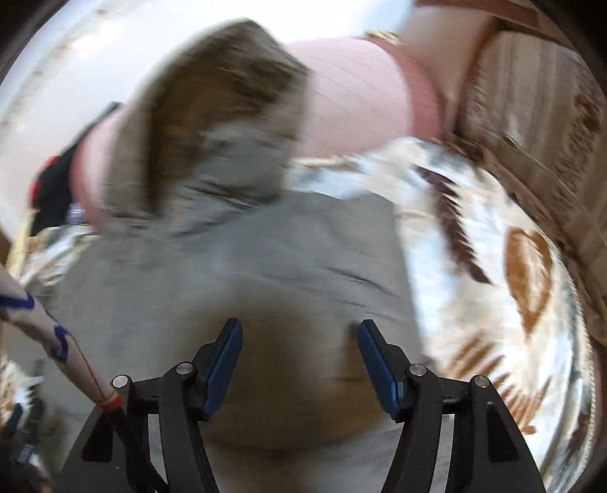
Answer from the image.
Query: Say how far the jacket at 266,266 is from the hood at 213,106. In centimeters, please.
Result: Close to 22.9 cm.
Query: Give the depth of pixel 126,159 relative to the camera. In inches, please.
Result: Somewhere near 7.5 in.
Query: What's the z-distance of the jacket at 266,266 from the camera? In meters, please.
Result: Somewhere near 0.173 m.
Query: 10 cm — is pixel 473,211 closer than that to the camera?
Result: No.
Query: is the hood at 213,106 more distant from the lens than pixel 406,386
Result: Yes.
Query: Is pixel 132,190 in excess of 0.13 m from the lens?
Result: Yes.
